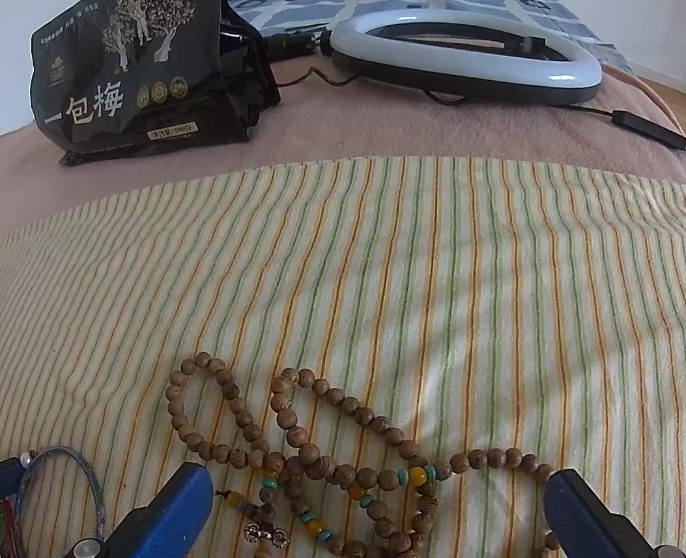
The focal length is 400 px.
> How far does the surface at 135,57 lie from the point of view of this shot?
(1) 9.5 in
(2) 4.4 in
1
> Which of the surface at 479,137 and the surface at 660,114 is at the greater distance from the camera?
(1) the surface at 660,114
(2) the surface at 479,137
1
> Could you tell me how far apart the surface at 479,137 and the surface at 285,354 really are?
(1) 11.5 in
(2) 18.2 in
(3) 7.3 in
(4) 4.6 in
3
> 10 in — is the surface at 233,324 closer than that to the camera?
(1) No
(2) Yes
2
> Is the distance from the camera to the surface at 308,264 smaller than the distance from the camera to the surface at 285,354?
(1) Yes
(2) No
2
